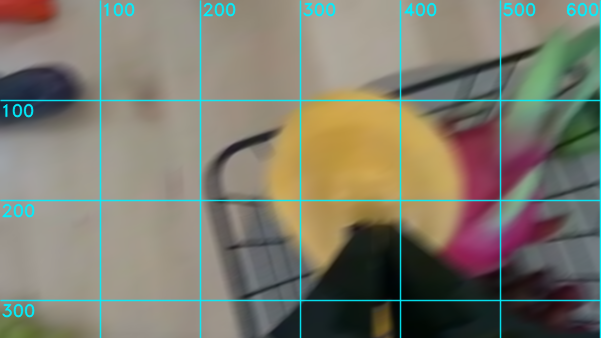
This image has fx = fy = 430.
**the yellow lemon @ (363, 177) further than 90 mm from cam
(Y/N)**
Y

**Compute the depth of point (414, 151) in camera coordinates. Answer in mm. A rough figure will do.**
130 mm

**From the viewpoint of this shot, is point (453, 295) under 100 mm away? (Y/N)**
Y

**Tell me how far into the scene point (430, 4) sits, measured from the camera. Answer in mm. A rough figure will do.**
393 mm

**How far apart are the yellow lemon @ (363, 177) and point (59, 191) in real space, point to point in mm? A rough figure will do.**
353 mm

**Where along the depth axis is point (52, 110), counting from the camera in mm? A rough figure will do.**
387 mm

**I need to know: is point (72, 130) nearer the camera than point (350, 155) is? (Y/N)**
N

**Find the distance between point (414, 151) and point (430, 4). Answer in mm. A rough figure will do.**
313 mm

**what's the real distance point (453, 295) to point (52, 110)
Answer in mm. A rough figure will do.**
406 mm

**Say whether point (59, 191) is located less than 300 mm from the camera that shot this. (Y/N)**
N

